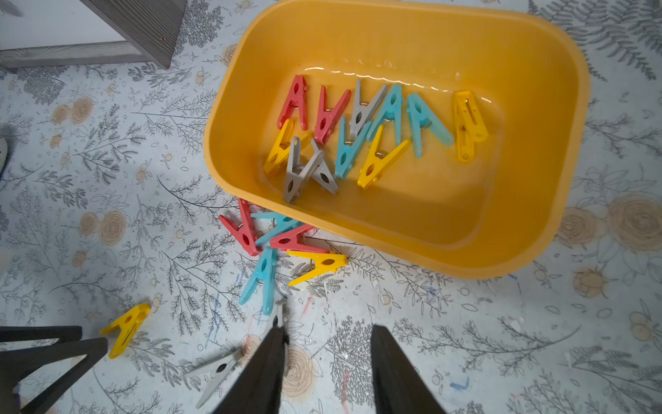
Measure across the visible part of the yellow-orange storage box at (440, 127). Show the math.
Real span ≈ 25.0 cm
Edge pixels: (234, 53), (573, 175)
Apparent span = √((573 − 234)² + (175 − 53)²) = 360 px
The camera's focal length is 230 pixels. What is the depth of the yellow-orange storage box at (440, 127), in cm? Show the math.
Depth = focal length × real span ÷ apparent span = 230 × 25.0 ÷ 360 = 16.0 cm
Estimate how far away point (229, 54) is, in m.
0.29
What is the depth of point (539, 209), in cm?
13.5
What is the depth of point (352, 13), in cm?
18.9
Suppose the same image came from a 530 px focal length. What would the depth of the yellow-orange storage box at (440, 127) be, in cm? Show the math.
Depth = focal length × real span ÷ apparent span = 530 × 25.0 ÷ 360 = 36.8 cm
